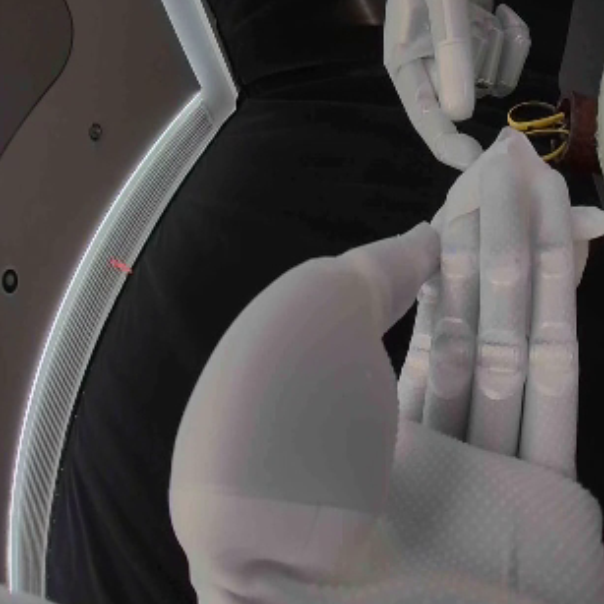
Looking through the camera, the point at (307,142) is about 101 centimeters away.
The point at (290,211) is at a depth of 90 centimeters.
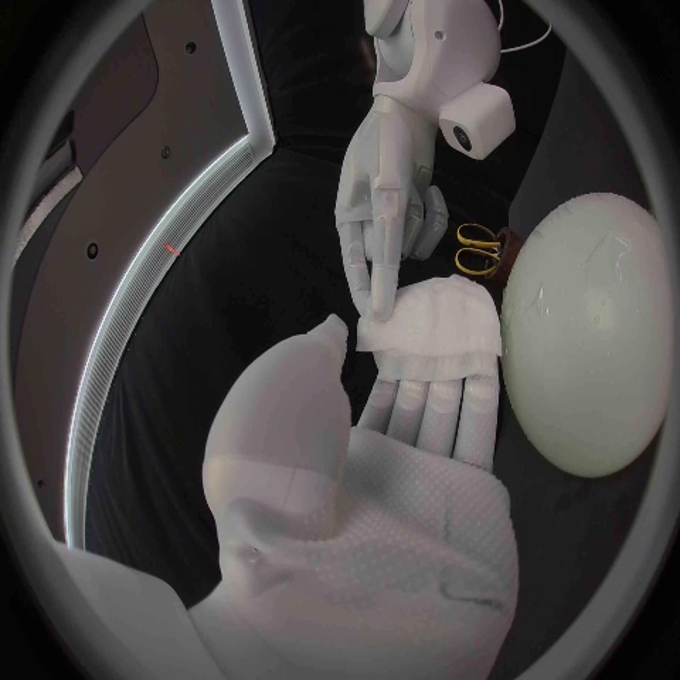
Looking through the camera, the point at (211,360) is about 69 centimeters away.
The point at (480,271) is at a depth of 29 centimeters.
